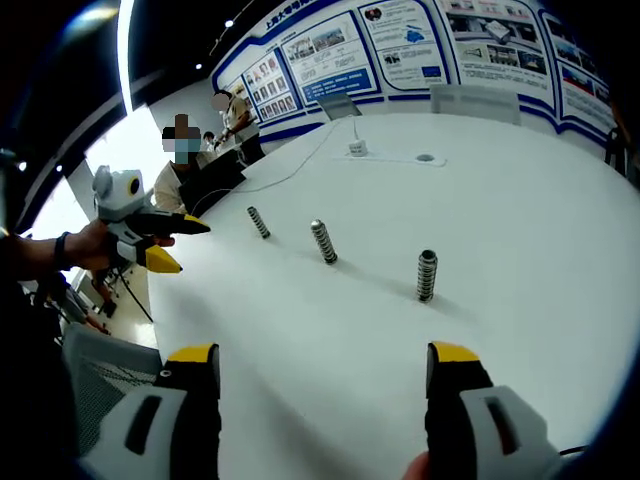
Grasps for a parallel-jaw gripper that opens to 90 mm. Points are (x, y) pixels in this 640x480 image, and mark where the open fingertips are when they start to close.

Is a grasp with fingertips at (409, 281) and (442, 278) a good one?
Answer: Yes

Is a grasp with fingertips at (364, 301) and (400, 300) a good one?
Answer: No

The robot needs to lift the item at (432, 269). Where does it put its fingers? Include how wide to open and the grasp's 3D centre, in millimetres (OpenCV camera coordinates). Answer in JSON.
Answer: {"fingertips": [[403, 280], [447, 279]], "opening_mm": 39, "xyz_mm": [86, 27, 162]}

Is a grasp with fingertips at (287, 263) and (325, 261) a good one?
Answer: No

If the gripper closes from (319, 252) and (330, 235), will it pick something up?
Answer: Yes

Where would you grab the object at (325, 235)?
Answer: [[312, 238], [339, 248]]

